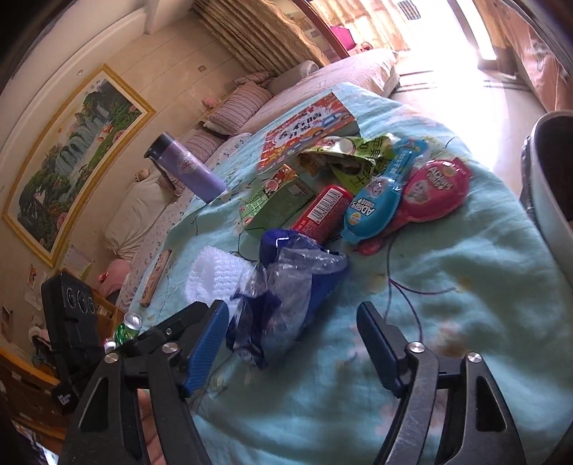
The point at (415, 122) lies at roughly 0.195 m from the camera.
The estimated depth of the point at (258, 72) from the camera is 2.125 m.
The depth of the point at (119, 244) is 1.671 m.
The distance of the point at (119, 244) from the point at (340, 390) is about 2.319 m.
Looking at the point at (340, 390) and the point at (280, 225), what sits nearer the lens is the point at (340, 390).
Of the point at (299, 274) and the point at (408, 89), the more remote from the camera is the point at (408, 89).
